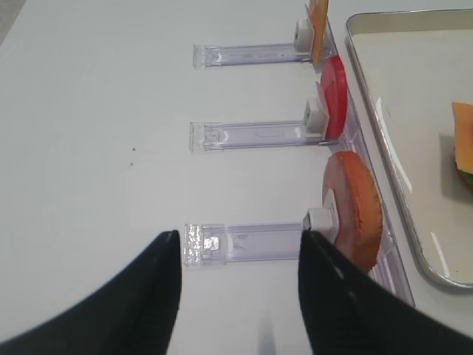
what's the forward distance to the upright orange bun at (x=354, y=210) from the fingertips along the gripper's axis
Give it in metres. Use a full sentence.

Along the tool axis, the upright orange bun at (x=354, y=210) sits beyond the tool tip by 0.108 m.

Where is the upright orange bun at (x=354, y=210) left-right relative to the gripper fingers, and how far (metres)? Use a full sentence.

For the fingers to line up with the upright orange bun at (x=354, y=210), the hand should shift 0.077 m to the right.

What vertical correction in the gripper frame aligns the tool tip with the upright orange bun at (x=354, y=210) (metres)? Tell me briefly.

Go 0.048 m down.

